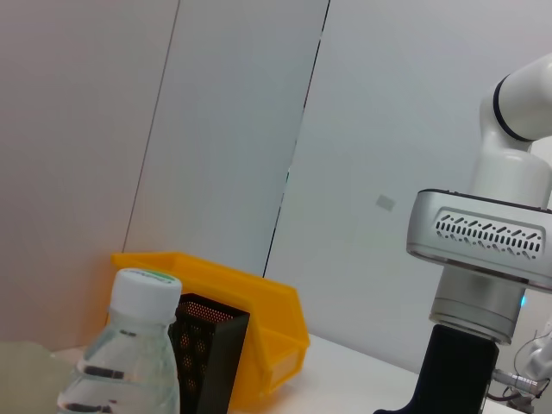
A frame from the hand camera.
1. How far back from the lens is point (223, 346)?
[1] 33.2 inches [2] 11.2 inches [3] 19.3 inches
3
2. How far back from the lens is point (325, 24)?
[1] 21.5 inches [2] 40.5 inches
2
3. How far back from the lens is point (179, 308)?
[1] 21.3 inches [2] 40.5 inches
1
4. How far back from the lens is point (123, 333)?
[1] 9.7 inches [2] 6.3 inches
1
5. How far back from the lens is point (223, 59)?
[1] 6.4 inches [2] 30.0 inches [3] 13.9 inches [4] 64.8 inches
2
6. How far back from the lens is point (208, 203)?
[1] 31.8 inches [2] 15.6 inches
1
